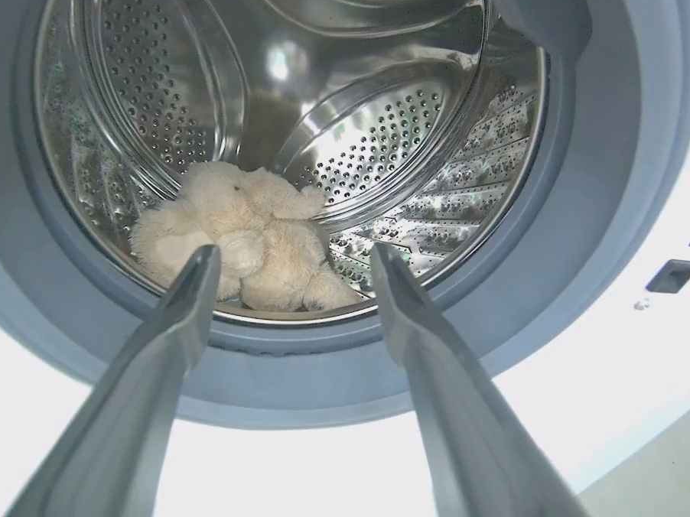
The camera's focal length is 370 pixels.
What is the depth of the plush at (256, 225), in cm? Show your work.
Real span ≈ 14.1 cm
Endpoints: (238, 295), (270, 172)
Span in the image = sqrt((270 - 238)^2 + (295 - 172)^2) = 127 px
Distance from the camera = focal length * real span / span in the image = 370 * 14.1 / 127 = 41.1 cm
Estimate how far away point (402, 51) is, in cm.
49.0
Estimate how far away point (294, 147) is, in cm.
52.3
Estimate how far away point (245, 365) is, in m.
0.276
